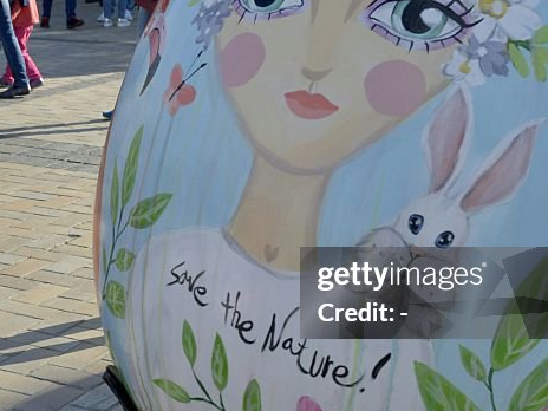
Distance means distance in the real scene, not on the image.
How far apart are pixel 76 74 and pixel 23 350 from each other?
6.67 metres

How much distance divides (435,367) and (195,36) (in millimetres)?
577

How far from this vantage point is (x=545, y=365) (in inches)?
62.1

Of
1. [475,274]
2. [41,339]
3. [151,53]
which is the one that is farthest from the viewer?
[41,339]

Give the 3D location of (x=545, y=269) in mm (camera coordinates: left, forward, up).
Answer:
(-345, 1561, -81)

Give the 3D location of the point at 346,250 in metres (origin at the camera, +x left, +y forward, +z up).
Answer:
(-0.09, 1.53, -0.06)

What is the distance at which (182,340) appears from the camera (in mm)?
1623

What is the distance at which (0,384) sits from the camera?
423 centimetres

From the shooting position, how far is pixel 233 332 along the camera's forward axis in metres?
1.58

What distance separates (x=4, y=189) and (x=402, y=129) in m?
5.63

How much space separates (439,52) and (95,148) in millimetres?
6533

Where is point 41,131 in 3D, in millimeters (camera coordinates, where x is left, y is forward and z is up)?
(1660, 8436, 526)

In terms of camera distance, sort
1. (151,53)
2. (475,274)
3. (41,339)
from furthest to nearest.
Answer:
(41,339) > (151,53) > (475,274)

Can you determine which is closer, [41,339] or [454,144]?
[454,144]

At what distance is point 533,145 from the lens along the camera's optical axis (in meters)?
1.55

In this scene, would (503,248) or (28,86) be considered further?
(28,86)

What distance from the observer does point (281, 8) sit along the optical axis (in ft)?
5.35

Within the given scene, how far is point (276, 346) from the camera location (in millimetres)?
1558

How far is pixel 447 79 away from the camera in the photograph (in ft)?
5.10

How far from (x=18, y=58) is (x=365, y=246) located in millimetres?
8361

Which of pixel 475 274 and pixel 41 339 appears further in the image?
pixel 41 339

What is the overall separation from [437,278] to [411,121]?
7.9 inches

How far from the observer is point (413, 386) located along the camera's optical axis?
1.54 m
